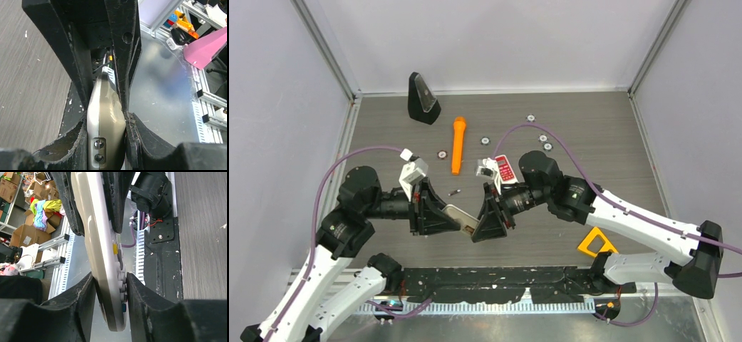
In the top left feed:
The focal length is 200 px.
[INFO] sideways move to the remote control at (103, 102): 0.3 cm left
